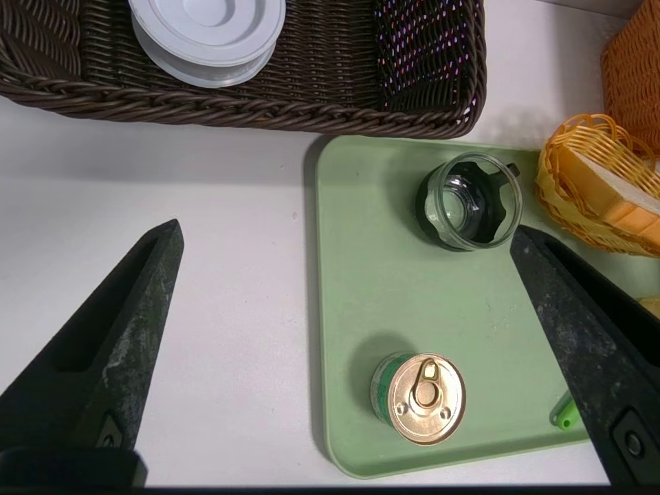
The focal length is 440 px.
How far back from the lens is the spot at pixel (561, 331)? 9.9 centimetres from the camera.
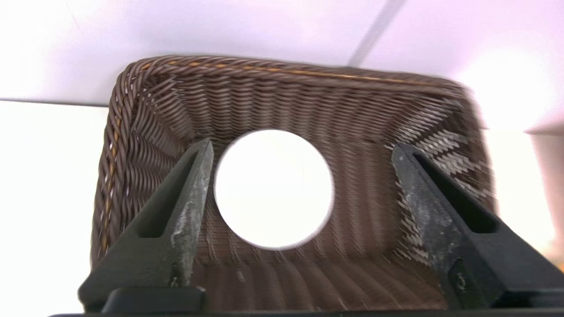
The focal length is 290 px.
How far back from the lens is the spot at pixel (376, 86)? 24.1 centimetres from the camera.
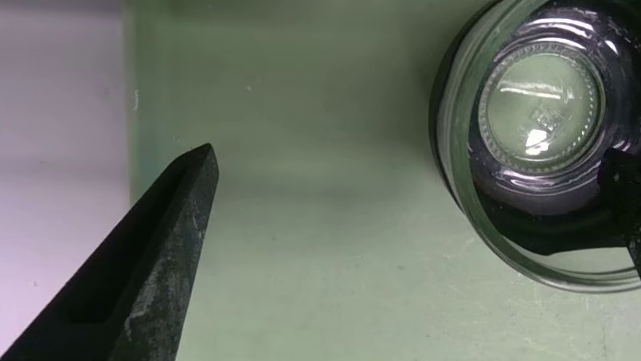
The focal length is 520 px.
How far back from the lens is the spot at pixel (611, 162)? 11.0 centimetres from the camera.
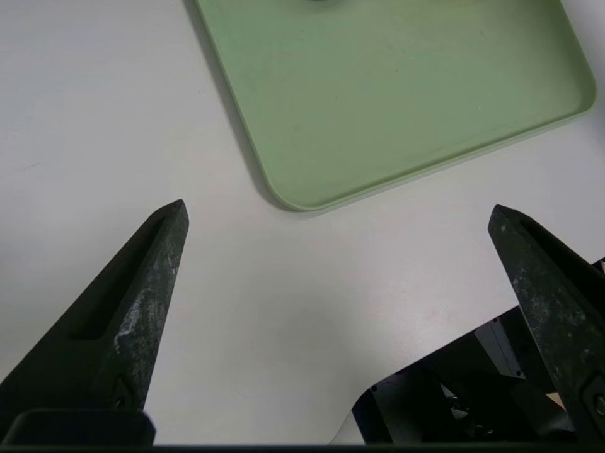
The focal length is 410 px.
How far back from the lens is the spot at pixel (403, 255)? 34.1 centimetres from the camera.
